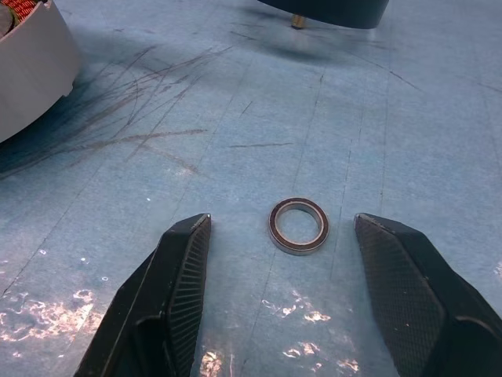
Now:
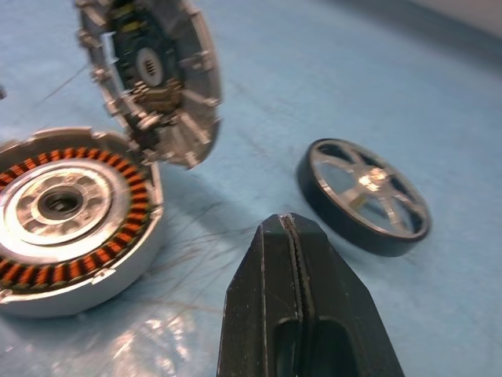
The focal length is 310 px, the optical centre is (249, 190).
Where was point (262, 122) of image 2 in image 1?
out of view
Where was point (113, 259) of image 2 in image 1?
moved
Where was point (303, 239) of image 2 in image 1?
on the gripper
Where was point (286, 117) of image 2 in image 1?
out of view
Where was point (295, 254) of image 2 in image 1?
on the gripper
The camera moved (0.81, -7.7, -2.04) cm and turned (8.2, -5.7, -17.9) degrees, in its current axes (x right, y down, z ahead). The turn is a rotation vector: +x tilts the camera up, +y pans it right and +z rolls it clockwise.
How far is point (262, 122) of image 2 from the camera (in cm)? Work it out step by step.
Match in image 1: out of view, so can't triangulate
Depth: about 28.6 cm
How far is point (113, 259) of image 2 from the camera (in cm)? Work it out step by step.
Match in image 1: it moved, so can't triangulate
Depth: about 13.6 cm
